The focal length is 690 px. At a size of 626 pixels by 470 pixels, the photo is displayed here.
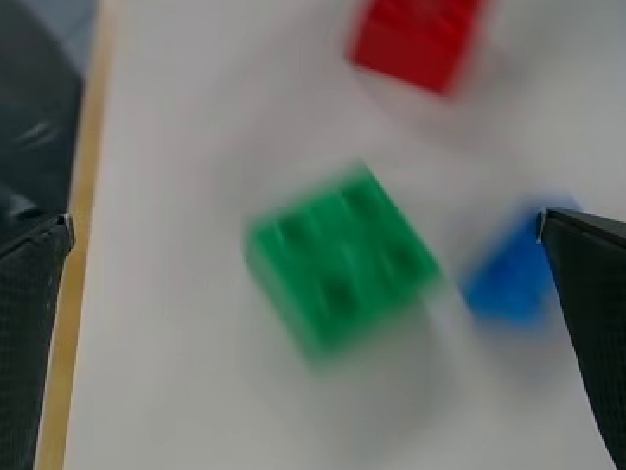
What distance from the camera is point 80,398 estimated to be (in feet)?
0.505

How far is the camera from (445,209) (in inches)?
7.00

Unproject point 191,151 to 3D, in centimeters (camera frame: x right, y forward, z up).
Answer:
(-3.3, 18.2, 2.3)

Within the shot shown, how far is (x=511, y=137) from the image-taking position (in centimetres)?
18.9

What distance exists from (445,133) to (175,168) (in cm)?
7.4

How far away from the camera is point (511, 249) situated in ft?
0.548

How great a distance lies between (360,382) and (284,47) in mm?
98

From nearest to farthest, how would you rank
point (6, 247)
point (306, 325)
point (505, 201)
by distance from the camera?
point (6, 247)
point (306, 325)
point (505, 201)

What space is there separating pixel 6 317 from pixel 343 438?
0.093m

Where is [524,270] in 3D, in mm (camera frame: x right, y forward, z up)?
(49, 161, -8)

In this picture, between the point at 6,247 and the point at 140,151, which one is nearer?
the point at 6,247

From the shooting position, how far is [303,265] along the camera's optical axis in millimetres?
148

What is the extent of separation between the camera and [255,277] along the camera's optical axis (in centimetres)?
16.7

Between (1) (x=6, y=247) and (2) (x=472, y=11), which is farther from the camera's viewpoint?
(2) (x=472, y=11)

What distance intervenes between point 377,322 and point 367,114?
68 mm

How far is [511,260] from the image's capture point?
0.165 metres

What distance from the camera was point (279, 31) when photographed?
19.9cm

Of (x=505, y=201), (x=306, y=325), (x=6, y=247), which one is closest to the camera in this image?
(x=6, y=247)

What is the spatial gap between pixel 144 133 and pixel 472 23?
0.094 meters

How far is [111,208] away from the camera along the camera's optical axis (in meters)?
0.173

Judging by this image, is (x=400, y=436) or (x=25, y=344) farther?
(x=400, y=436)

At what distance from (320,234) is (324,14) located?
84 mm

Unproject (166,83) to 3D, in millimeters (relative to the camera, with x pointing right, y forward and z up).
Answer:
(-41, 190, 43)
